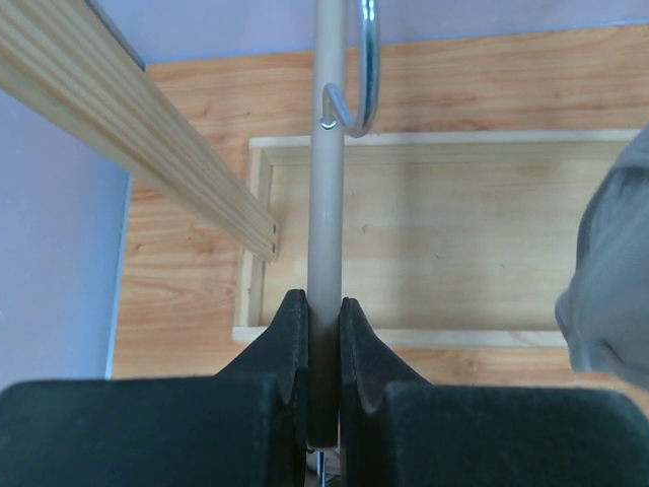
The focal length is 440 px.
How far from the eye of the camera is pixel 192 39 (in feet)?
1.936

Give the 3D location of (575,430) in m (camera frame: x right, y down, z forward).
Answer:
(0.019, 0.014, 0.032)

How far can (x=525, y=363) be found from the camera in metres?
0.464

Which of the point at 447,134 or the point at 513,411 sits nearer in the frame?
the point at 513,411

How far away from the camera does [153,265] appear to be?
1.790 feet

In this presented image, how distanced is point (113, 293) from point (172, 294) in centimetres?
7.8

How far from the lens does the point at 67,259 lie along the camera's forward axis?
0.488 m

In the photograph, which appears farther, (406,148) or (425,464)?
(406,148)

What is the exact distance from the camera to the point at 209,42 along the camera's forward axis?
0.595 m

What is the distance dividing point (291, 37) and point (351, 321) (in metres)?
0.558

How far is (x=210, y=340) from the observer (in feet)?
1.675

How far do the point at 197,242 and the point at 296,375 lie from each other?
49.1cm

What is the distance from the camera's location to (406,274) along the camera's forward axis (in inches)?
19.71

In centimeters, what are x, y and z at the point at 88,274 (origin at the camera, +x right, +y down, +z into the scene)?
(-27.5, 3.6, 51.2)

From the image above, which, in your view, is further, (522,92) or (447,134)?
(522,92)

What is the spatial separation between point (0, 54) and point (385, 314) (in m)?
0.416

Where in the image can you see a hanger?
[329, 203]

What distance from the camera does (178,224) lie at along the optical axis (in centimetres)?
55.7
